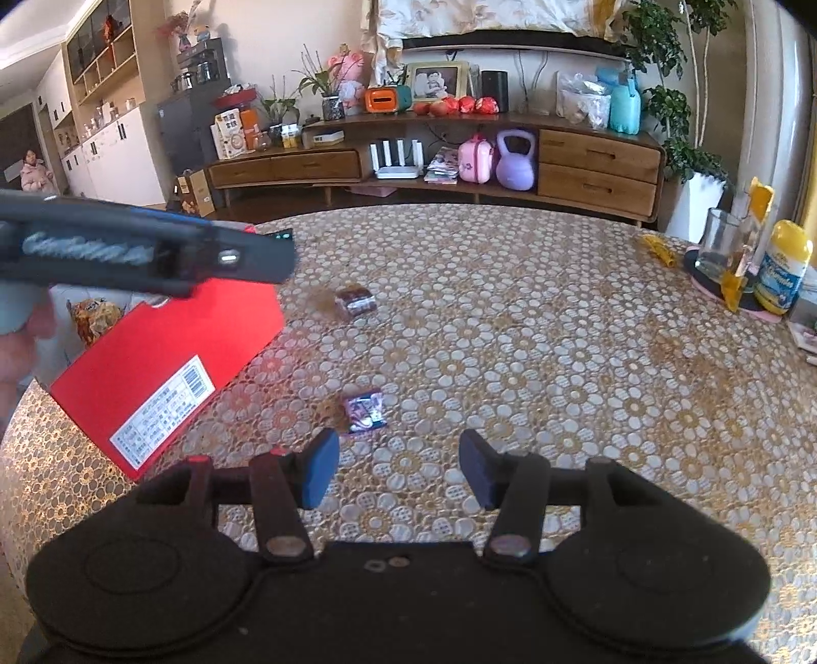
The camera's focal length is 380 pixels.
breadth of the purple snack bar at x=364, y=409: 2.5 cm
